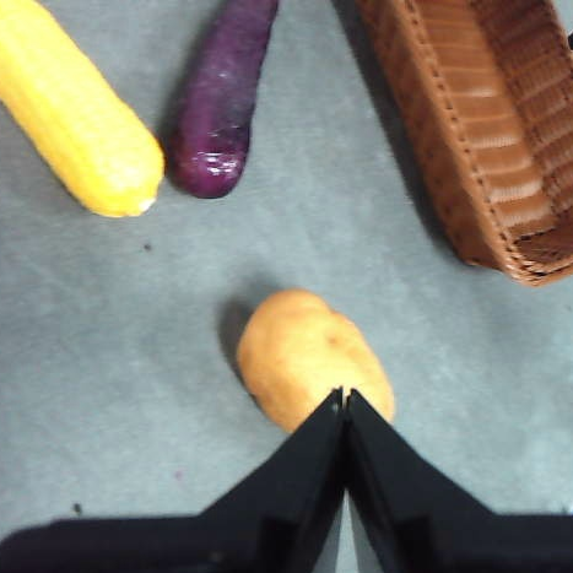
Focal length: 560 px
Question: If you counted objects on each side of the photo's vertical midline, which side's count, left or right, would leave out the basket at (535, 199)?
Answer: left

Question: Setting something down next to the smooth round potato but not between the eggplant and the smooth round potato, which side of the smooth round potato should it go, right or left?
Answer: right

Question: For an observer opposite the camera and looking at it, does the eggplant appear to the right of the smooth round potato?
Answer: yes

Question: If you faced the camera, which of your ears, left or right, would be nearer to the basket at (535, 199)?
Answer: left

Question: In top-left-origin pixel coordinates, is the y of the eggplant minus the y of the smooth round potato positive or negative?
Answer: negative

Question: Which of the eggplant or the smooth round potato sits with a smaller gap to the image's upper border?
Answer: the eggplant

